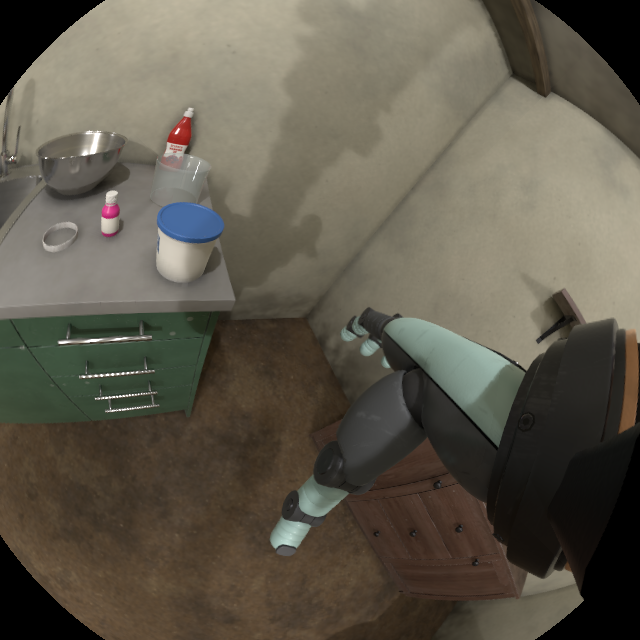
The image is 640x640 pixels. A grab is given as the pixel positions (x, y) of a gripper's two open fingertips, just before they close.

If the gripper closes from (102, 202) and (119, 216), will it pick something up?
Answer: Yes

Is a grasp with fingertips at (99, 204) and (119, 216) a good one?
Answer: Yes

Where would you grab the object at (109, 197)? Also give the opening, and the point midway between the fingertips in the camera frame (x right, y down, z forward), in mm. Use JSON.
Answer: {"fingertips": [[99, 203], [121, 215]], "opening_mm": 72, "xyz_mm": [-378, -199, 262]}

